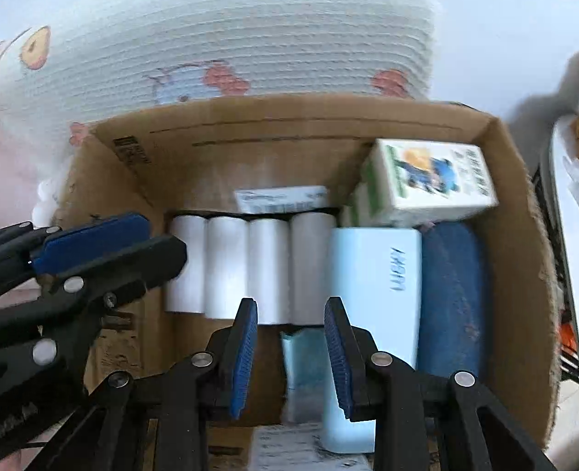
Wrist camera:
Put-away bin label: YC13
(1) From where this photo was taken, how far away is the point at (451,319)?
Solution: The point at (451,319) sits about 0.144 m away.
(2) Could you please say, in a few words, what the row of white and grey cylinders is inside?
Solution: a cardboard box
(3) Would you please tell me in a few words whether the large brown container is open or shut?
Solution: open
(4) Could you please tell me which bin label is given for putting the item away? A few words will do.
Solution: YC13
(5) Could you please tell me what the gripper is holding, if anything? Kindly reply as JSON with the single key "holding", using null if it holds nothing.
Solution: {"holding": null}
